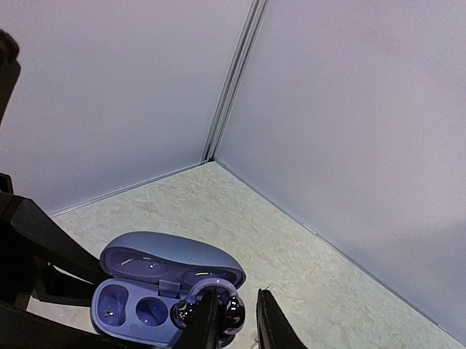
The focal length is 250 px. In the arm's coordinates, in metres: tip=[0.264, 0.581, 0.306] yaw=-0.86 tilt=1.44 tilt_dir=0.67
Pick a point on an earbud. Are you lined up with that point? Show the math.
Earbud: pixel (183, 309)
Going straight down, the gripper lands at: (237, 301)
Gap right in the image ~ -0.021 m
Gap up in the image ~ -0.006 m
Image right, in the arm's axes = (cos(yaw), sin(yaw)) = (cos(-0.86), sin(-0.86)) = (0.652, -0.758)
Image up, in the arm's axes = (-sin(yaw), cos(yaw)) = (0.758, 0.652)
Move = gap right * image right + gap up * image up = -0.021 * (0.652, -0.758) + (-0.006) * (0.758, 0.652) = (-0.018, 0.012) m
Target = tip + move = (0.264, 0.581) + (-0.018, 0.012) = (0.246, 0.593) m
Length of the move = sqrt((-0.018)**2 + 0.012**2) = 0.022 m
Lined up (within 0.02 m)? 0.022 >= 0.02, so no
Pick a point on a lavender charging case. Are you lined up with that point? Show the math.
Lavender charging case: pixel (154, 268)
Going straight down, the gripper lands at: (237, 301)
Gap right in the image ~ -0.035 m
Gap up in the image ~ 0.007 m
Image right, in the arm's axes = (cos(yaw), sin(yaw)) = (cos(-0.86), sin(-0.86)) = (0.652, -0.758)
Image up, in the arm's axes = (-sin(yaw), cos(yaw)) = (0.758, 0.652)
Move = gap right * image right + gap up * image up = -0.035 * (0.652, -0.758) + 0.007 * (0.758, 0.652) = (-0.018, 0.031) m
Target = tip + move = (0.264, 0.581) + (-0.018, 0.031) = (0.246, 0.612) m
Length of the move = sqrt((-0.018)**2 + 0.031**2) = 0.036 m
Lined up (within 0.02 m)? 0.036 >= 0.02, so no
